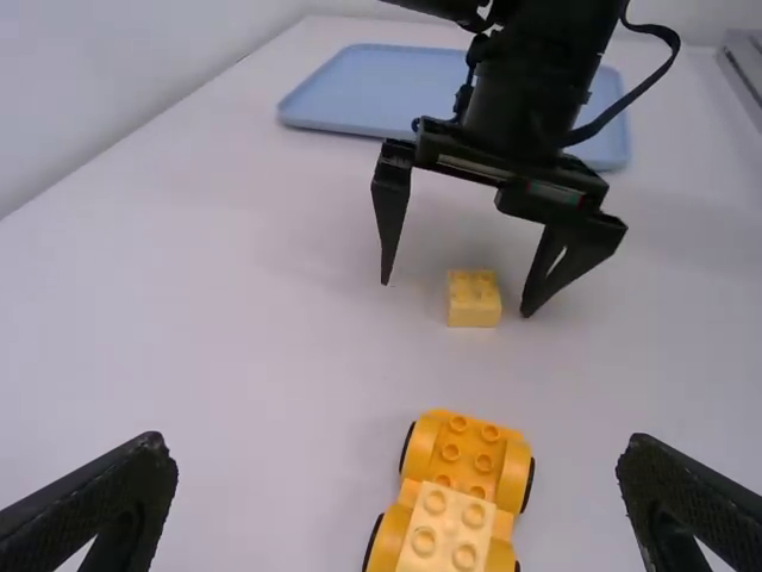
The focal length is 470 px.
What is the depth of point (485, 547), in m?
0.176
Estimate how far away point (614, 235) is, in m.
0.248
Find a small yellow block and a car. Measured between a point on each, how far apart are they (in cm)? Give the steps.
Small yellow block: at (473, 298), depth: about 29.9 cm
Car: at (475, 453), depth: about 22.3 cm
Difference across the image: about 7.4 cm
Depth difference = 29.9 - 22.3 = 7.6 cm
Total distance = sqrt(difference across the image^2 + depth difference^2) = sqrt(7.4^2 + 7.6^2) = 10.6 cm
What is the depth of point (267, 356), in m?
0.288
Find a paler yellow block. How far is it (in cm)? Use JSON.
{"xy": [445, 530], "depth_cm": 18.0}
